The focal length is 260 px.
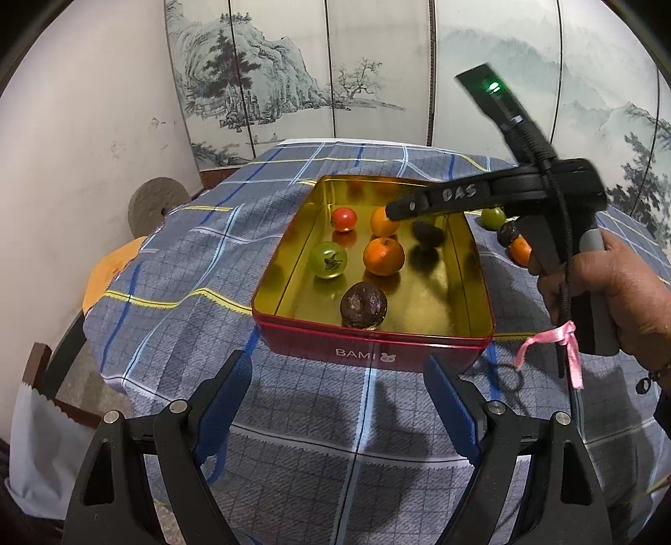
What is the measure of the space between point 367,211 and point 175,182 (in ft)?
4.971

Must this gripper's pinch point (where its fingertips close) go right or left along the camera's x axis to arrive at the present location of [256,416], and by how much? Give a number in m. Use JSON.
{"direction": "left", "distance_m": 0.058}

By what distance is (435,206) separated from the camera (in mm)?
149

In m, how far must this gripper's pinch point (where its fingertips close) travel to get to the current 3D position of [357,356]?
0.054

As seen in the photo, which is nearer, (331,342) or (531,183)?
(531,183)

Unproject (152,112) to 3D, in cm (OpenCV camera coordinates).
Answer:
(-112.7, -104.8, 101.1)

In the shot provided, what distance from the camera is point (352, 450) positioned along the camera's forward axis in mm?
142

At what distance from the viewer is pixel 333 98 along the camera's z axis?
0.968 m

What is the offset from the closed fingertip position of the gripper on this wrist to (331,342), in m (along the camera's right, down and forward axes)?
(-0.003, 0.005, 0.040)

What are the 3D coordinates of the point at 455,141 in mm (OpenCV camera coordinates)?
(449, -536, 790)

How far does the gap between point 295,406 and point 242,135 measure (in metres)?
1.501

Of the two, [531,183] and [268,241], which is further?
[268,241]

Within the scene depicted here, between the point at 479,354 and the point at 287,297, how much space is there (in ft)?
0.571

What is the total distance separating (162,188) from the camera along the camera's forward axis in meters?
1.227

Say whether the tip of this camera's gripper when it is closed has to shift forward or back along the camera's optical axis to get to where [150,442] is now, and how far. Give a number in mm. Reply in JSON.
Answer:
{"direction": "back", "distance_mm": 77}

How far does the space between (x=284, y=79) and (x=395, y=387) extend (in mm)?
1344

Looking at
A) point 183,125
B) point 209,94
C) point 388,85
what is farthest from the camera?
point 183,125

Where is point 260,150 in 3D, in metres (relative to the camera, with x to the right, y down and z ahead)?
(-0.429, -0.756, 1.283)

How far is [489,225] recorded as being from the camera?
0.300m

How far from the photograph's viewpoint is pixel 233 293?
24.1 centimetres

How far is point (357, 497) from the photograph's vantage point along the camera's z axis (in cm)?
12.0

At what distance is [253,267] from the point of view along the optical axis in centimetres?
26.5

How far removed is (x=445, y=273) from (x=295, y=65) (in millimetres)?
1225

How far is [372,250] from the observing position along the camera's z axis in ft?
0.794

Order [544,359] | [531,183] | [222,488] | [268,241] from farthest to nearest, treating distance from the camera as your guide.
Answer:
[268,241], [544,359], [222,488], [531,183]

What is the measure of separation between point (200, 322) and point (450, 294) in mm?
239
